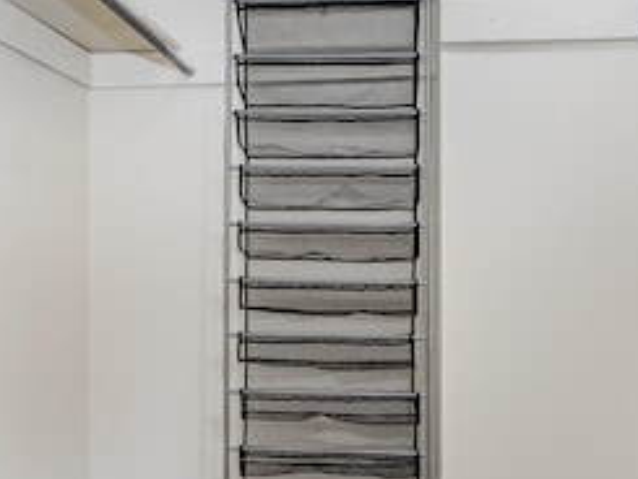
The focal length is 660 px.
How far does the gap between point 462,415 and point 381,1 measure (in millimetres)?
1302

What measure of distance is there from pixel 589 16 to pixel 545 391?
1025mm

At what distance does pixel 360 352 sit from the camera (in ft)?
7.04

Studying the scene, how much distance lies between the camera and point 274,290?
2.21 metres

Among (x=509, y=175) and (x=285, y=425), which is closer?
(x=509, y=175)

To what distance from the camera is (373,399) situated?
210 centimetres

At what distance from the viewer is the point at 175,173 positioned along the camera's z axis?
7.45 feet

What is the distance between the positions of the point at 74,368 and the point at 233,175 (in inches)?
32.1

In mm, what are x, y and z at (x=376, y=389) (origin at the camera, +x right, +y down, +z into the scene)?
(194, 491, 2151)

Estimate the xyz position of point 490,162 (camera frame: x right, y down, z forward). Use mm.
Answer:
(481, -211, 1812)

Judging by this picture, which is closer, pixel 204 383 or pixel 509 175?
pixel 509 175

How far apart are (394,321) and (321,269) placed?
30 centimetres

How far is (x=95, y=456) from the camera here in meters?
2.28

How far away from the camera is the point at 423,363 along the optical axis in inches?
83.4

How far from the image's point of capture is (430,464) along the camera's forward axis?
6.78ft

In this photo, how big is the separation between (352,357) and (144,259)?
786mm

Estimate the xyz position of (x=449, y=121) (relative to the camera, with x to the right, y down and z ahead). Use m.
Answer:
(0.37, -0.33, 1.83)

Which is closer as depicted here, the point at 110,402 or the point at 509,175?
the point at 509,175

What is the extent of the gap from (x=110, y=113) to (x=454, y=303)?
1.33m

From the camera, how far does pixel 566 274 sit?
1785mm

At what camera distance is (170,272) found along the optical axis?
2.27 meters
